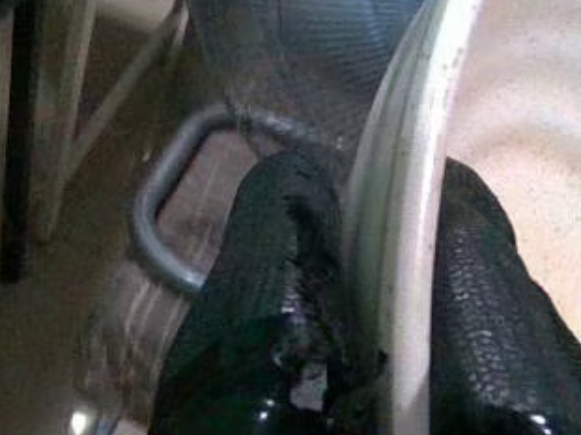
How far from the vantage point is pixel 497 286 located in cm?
6.7

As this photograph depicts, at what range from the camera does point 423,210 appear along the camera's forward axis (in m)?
0.065

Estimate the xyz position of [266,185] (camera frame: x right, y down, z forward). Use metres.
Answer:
(-0.002, -0.003, 0.078)

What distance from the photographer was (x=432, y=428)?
0.208ft

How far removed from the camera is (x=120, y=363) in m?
0.560

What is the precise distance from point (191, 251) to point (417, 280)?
0.496m

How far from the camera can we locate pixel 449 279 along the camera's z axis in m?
0.067

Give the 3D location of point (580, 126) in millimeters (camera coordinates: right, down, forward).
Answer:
(55, -17, 142)

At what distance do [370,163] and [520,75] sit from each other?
7.0 centimetres

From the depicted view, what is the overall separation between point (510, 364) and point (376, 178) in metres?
0.021

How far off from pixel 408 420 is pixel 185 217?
51.9cm

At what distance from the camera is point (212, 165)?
625mm

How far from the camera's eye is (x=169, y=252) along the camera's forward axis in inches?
21.54

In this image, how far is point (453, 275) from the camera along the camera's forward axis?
2.66 inches

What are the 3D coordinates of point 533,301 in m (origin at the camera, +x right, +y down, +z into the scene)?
(0.021, 0.007, 0.068)

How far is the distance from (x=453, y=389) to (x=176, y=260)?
49.1cm

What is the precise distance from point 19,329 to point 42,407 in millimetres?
110

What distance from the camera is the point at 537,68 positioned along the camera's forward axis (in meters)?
0.132
